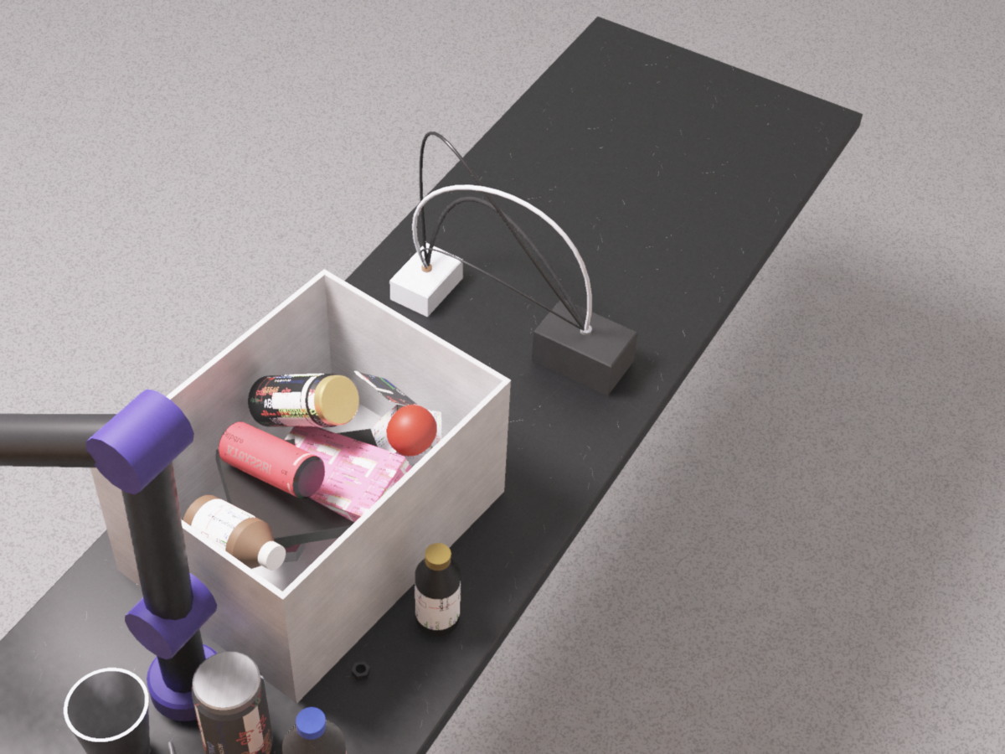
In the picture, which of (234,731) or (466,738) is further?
(466,738)

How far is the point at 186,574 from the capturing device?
158.9cm

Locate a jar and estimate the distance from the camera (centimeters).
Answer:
[303, 400], 181.7 centimeters

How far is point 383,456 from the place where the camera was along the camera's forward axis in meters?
1.835

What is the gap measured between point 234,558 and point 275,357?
1.207ft

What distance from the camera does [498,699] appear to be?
2.770 meters

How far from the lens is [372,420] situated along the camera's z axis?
2061mm

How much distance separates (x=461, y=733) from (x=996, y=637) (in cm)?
103.9

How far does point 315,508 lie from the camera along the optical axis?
1827 mm

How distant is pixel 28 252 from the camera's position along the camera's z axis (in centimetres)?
349.7

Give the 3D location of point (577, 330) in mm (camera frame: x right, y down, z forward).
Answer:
(104, -64, 2103)

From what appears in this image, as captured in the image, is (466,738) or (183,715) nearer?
(183,715)

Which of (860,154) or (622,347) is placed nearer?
(622,347)

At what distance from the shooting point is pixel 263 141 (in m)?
3.790

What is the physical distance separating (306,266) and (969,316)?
1.524m

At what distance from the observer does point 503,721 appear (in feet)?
8.989

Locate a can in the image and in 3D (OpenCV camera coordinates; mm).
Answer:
(271,460), at (-270, 97, 1775)

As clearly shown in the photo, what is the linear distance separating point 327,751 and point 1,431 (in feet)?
1.529

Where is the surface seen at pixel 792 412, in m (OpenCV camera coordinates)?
(0.622, 0.076, 3.255)
